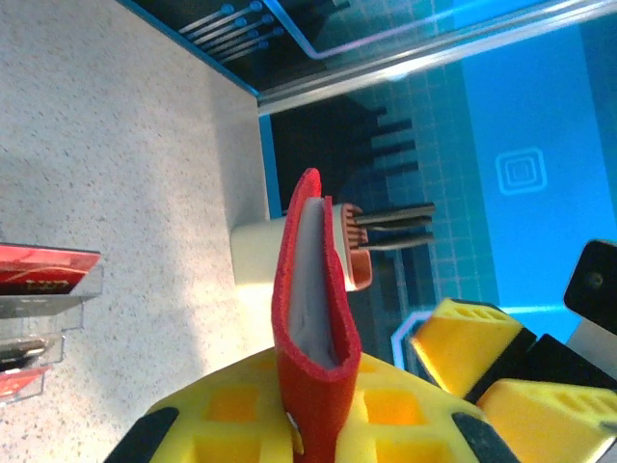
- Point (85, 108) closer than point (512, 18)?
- yes
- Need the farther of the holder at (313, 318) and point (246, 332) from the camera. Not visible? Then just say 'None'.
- point (246, 332)
